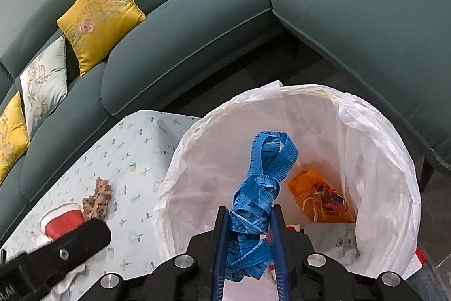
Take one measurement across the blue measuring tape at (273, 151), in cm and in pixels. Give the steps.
Physical size ≈ 7.7 cm
Edge pixels: (239, 280), (277, 132)
Size in the image = √((277 − 239)² + (280 − 132)²) = 153 px
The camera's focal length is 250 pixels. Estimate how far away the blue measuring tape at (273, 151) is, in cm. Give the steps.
Distance from the camera = focal length × physical size ÷ size in the image = 250 × 7.7 ÷ 153 = 12.6 cm
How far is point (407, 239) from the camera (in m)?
0.15
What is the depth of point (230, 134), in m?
0.31
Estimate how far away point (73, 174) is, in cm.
43.2
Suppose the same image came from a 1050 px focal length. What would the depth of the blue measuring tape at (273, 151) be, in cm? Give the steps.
Distance from the camera = focal length × physical size ÷ size in the image = 1050 × 7.7 ÷ 153 = 52.8 cm
